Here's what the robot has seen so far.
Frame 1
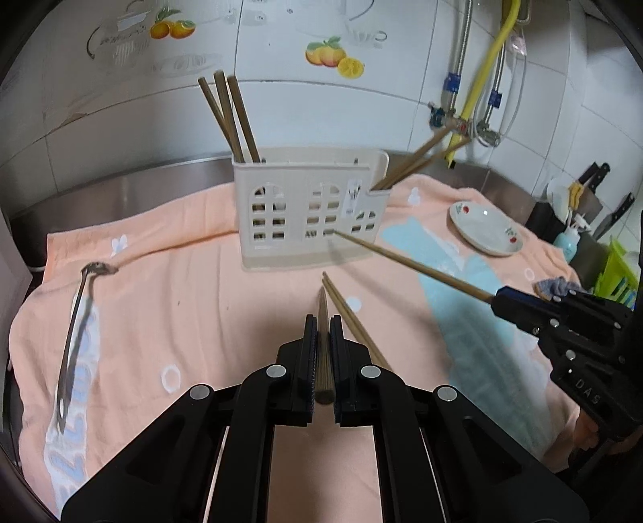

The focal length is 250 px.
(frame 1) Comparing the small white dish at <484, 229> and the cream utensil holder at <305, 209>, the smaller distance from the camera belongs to the cream utensil holder.
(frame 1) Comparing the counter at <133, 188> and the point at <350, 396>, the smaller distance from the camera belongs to the point at <350, 396>.
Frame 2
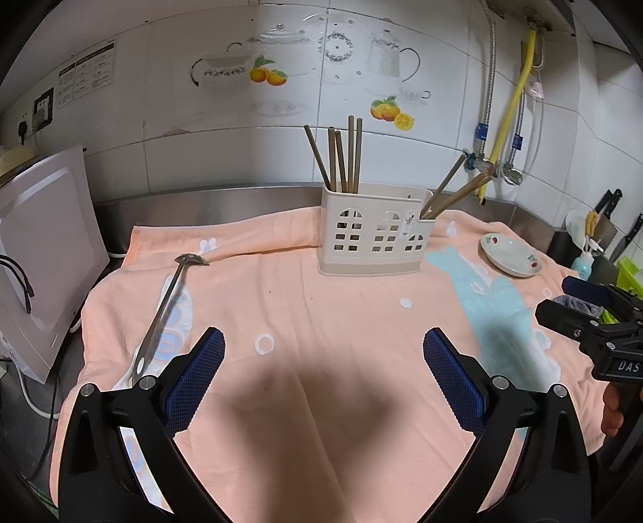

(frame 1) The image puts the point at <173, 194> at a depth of 0.305 meters.
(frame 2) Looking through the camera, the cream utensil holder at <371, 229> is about 0.371 meters away.
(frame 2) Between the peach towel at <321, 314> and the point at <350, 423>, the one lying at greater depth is the peach towel at <321, 314>.
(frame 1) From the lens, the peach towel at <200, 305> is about 0.256 meters away.
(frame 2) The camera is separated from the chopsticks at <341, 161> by 0.294 meters.
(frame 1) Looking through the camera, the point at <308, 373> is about 0.079 meters away.
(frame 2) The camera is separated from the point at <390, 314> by 0.345 meters.
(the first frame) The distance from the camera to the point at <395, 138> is 0.417 meters.
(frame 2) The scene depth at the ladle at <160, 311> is 0.278 meters.
